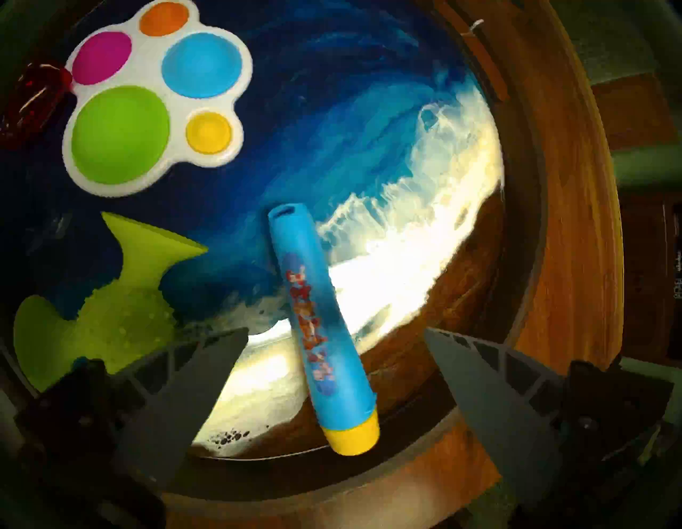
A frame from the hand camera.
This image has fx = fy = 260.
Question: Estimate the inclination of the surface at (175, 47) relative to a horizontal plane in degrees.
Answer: 9

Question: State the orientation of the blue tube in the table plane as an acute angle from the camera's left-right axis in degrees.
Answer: 78

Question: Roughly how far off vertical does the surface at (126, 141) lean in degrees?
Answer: 75

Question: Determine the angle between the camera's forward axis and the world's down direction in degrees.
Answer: 20

